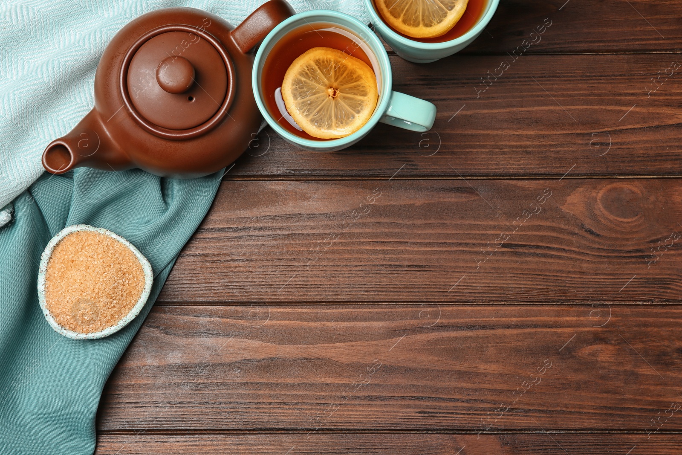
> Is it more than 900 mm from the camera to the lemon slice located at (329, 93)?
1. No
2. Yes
1
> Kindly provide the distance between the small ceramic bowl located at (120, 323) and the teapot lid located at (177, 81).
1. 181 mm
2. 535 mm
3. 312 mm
1
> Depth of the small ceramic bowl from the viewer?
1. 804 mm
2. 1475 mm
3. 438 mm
3
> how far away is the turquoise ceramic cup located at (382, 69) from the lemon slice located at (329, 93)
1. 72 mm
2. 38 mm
2
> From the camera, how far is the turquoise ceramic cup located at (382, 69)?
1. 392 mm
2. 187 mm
1
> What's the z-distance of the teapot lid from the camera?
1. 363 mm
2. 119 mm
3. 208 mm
1
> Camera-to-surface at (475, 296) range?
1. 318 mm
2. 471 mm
2
